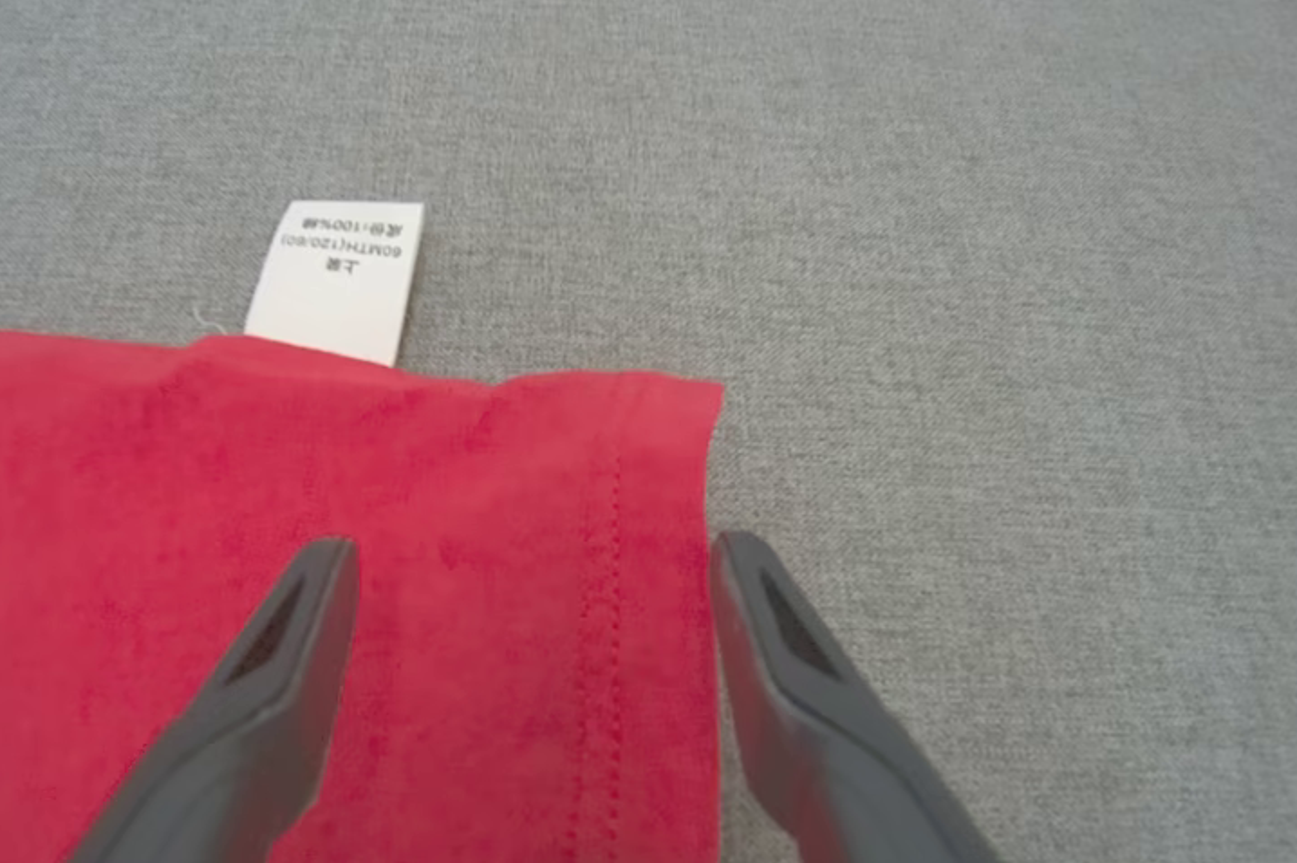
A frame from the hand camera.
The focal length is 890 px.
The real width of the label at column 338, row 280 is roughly 3 cm.
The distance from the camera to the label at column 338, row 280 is 16 cm.
